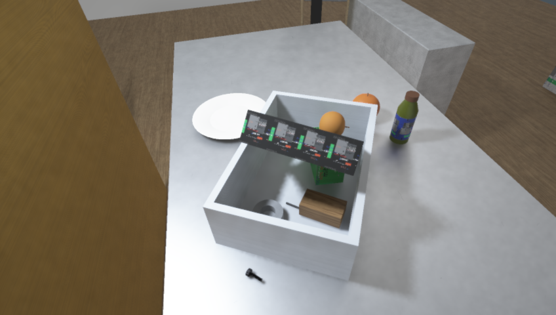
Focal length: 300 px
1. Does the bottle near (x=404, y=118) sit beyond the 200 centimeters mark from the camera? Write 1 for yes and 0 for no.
0
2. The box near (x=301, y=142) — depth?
Roughly 49.5 centimeters.
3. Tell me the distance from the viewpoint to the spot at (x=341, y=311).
Roughly 48.9 centimeters.
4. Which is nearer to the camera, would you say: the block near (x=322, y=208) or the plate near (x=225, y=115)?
The block.
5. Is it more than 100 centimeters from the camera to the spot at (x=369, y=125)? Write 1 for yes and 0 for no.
0
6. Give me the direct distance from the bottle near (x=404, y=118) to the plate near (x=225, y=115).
Roughly 49.6 centimeters.
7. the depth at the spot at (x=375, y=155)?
Roughly 74.8 centimeters.
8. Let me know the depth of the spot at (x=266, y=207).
Roughly 62.5 centimeters.
